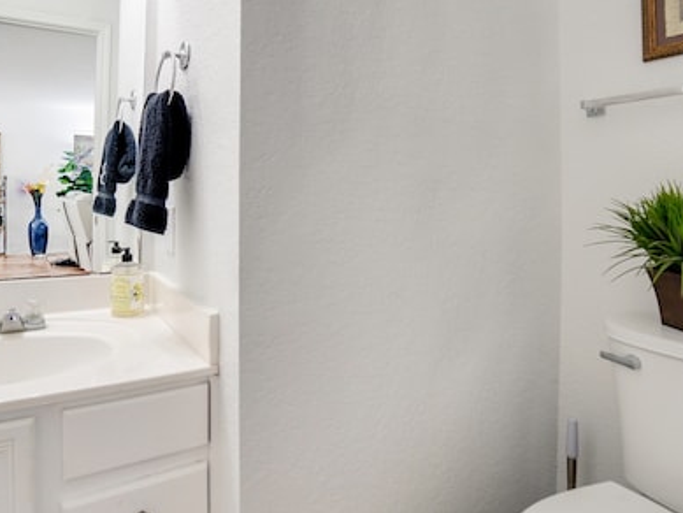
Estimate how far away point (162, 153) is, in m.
1.068
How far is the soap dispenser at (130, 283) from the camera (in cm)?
130.7
